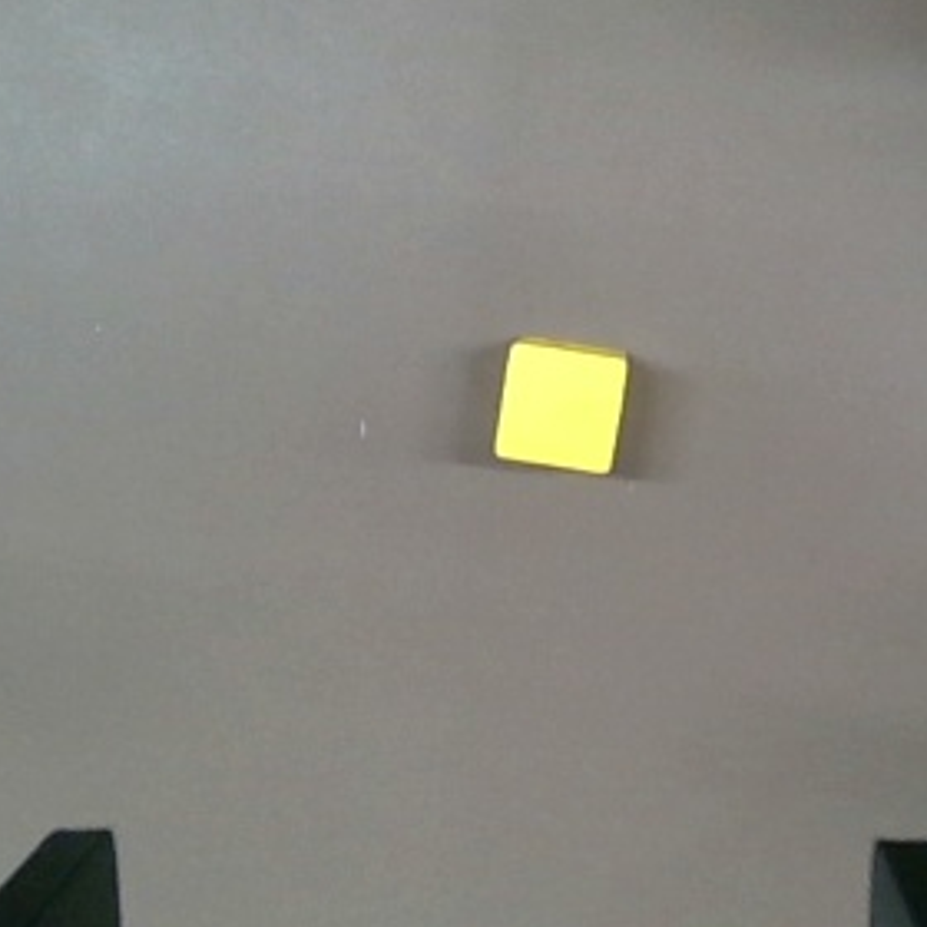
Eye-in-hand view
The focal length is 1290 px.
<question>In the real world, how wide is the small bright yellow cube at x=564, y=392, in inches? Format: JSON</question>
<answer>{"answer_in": 1.9}</answer>
